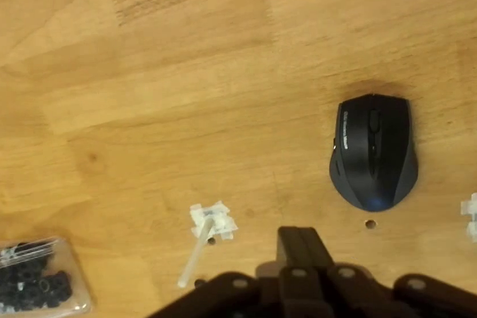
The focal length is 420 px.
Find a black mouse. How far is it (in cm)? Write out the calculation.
Position in the image: (373, 167)
Edges: (373, 94), (373, 211)
Apparent span = 211 - 94 = 117 px
Physical span ≈ 9.8 cm
Depth = focal length · physical span / apparent span = 420 · 9.8 / 117 = 35.2 cm
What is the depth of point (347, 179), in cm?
34.8
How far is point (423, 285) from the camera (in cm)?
11.9
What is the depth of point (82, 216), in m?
0.475
